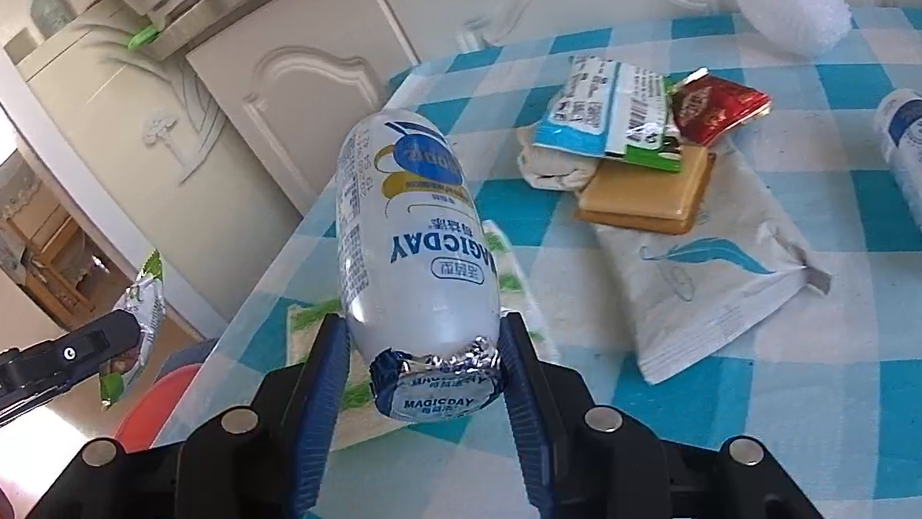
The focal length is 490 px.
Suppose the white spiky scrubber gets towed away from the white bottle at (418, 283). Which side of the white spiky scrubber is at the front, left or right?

Right.

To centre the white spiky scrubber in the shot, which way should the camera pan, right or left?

Right.

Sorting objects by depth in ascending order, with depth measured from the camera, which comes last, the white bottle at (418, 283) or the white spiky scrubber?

The white spiky scrubber.

